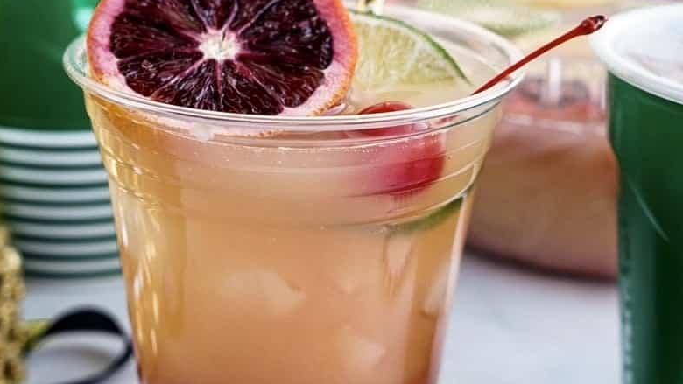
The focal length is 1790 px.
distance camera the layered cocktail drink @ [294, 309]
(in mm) 393mm
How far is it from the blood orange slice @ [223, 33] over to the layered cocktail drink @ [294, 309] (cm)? 6.3cm
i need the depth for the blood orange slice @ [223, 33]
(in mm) 400mm
